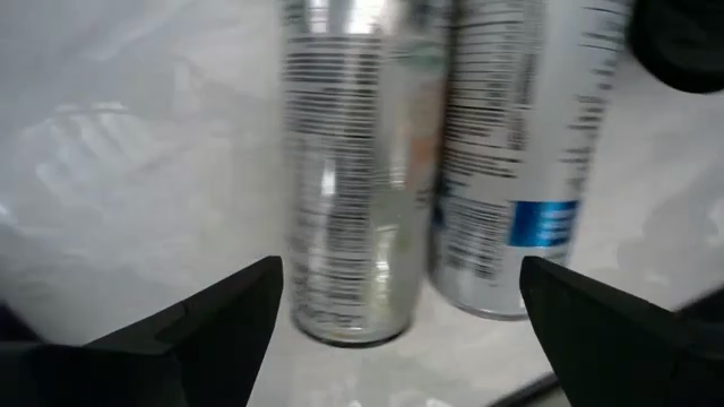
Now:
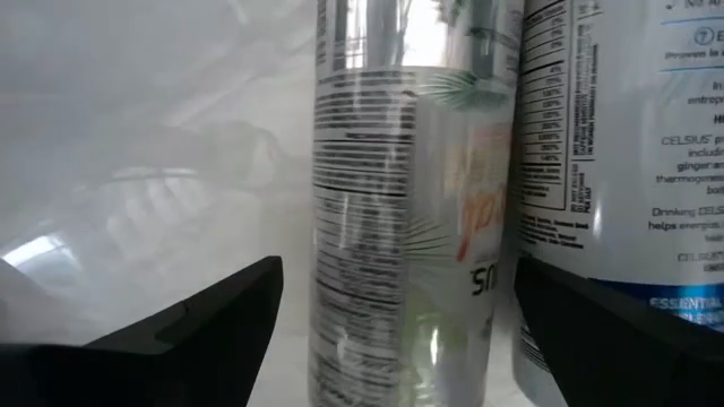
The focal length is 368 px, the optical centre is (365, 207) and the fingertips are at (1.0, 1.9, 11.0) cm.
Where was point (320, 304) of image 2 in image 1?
[297, 224]
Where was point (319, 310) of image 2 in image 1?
[296, 229]
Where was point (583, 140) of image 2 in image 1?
[524, 92]
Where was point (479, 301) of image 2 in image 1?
[419, 213]
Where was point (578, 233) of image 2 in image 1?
[511, 166]
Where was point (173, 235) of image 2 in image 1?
[117, 172]
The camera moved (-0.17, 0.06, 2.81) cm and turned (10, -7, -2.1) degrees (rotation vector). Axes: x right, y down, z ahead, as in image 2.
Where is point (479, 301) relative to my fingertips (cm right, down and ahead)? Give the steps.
Match in image 1: (419, 213)
Lens distortion: small
With the camera's turn undone = (419, 213) rotated by (-10, 7, 2.1) degrees = (466, 282)
Parallax in y = 282 - 301 = -19 px
Pixels from centre = 282 - 207 = 75 px
Depth = (focal length × move down - pixels from centre × move ahead) / parallax = (368 × 0.06 - 75 × 2.81) / (-19) = (22.08 - 210.75) / (-19) = -188.67 / (-19) = 9.9 cm
Right of the camera = (x - centre x) × depth / focal length = (479 - 365) × 9.9 / 368 = 3.1 cm
Down from the camera = (y - centre y) × depth / focal length = (301 - 207) × 9.9 / 368 = 2.5 cm
From the fingertips = (right, down, depth) - fingertips = (3.1, 2.5, 9.9) - (1.0, 1.9, 11.0) = (2.1, 0.6, -1.1) cm
Would closing now pinch that exact spot? maybe
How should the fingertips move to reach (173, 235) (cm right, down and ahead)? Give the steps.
Match in image 1: (117, 172)
Lens distortion: small
With the camera's turn undone = (117, 172) rotated by (-10, 7, 2.1) degrees = (179, 229)
Parallax in x = 179 - 173 = 6 px, too small to triangulate
Estimated depth ≈ 14.8 cm
Right of the camera = (x - centre x) × depth / focal length = (173 - 365) × 14.8 / 368 = -7.7 cm
Down from the camera = (y - centre y) × depth / focal length = (235 - 207) × 14.8 / 368 = 1.1 cm
From the fingertips = (right, down, depth) - fingertips = (-7.7, 1.1, 14.8) - (1.0, 1.9, 11.0) = (-8.7, -0.8, 3.8) cm
Would closing now pinch that exact spot? no
